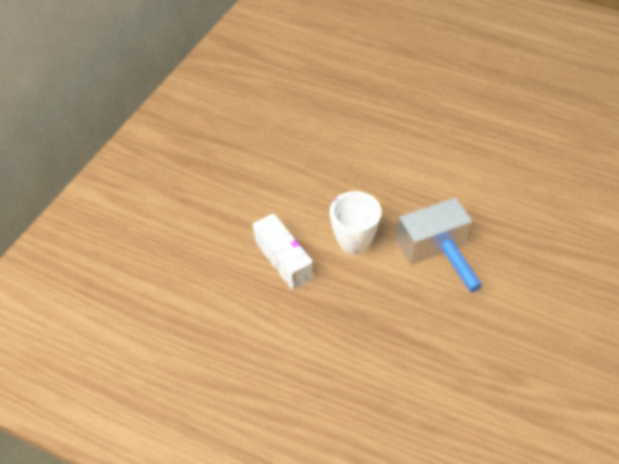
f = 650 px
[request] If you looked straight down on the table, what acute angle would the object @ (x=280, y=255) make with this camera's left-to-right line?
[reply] 57 degrees
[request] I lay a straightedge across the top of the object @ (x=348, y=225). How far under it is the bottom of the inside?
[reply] 0.05 m
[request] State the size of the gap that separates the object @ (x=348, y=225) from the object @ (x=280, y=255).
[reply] 0.04 m
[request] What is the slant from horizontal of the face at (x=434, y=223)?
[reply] 1 degree
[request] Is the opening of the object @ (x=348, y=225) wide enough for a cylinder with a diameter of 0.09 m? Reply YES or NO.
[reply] NO
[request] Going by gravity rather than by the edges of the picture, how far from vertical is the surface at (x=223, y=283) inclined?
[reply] 90 degrees
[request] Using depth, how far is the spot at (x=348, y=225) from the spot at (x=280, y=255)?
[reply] 0.09 m
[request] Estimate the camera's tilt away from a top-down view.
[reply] 39 degrees
